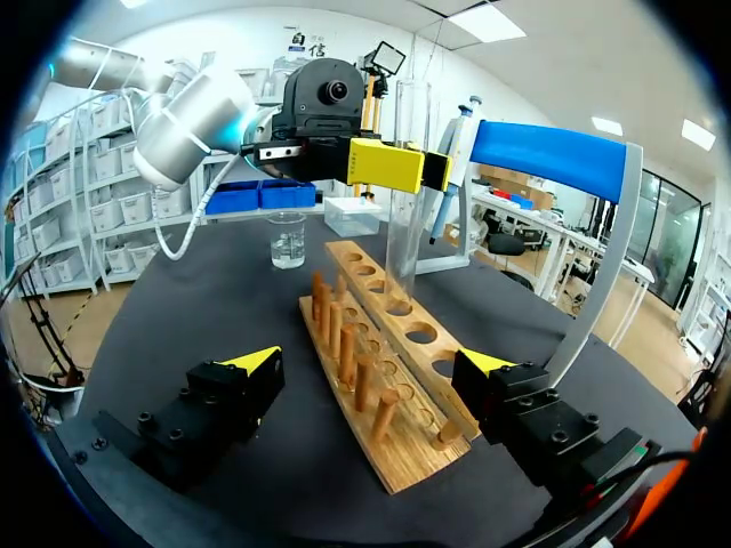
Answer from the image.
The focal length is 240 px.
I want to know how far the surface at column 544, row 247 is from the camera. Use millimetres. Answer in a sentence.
Its depth is about 3309mm.
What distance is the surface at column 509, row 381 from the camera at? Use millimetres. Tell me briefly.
Somewhere near 63mm.
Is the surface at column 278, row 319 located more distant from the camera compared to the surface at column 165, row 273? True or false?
false
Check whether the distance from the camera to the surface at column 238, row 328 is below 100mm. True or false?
false
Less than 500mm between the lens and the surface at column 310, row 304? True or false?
true
